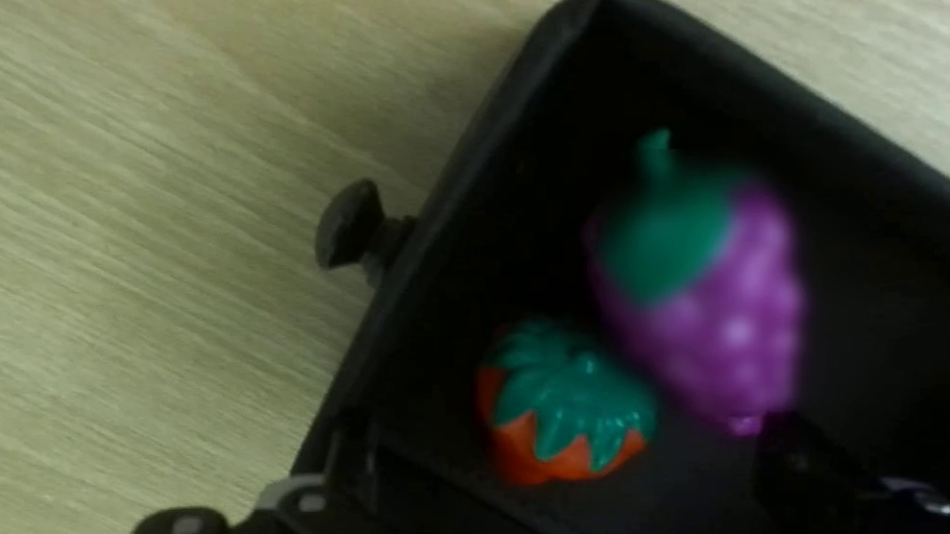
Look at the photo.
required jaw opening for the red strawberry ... 1.5 in
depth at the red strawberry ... 6.6 in
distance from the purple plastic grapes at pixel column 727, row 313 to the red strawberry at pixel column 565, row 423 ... 1.8 in
